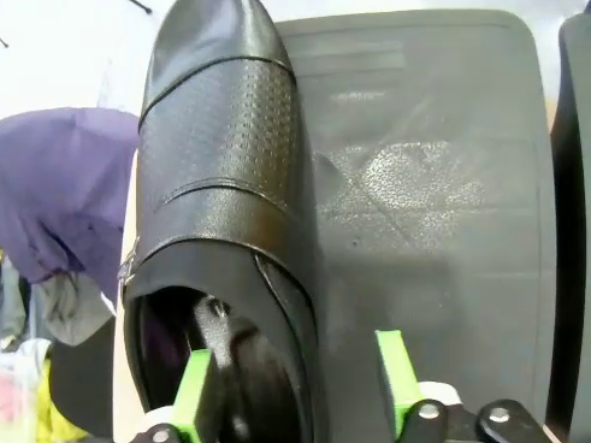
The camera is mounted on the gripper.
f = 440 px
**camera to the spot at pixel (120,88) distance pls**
approximately 158.0 centimetres

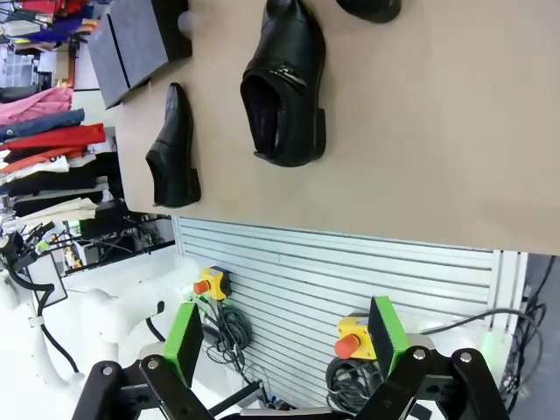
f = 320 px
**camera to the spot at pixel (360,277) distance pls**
approximately 60.8 centimetres

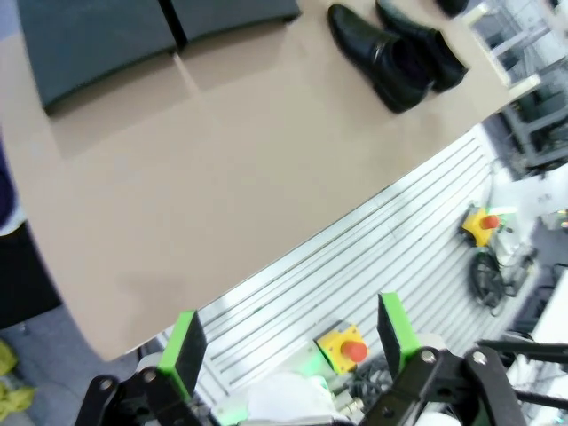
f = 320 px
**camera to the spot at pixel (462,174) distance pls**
approximately 81.9 centimetres

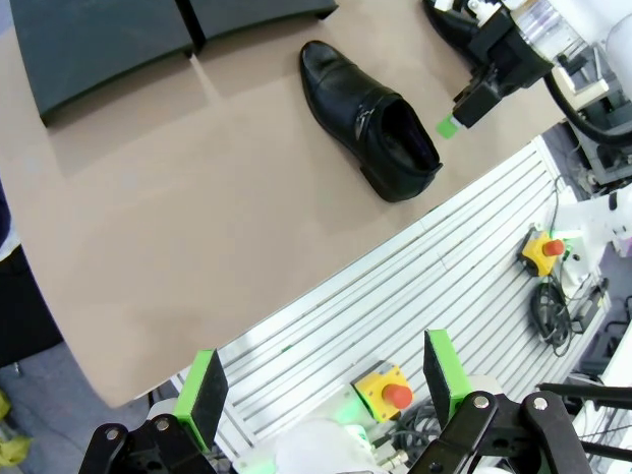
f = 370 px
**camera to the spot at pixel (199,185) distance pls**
approximately 44.3 centimetres

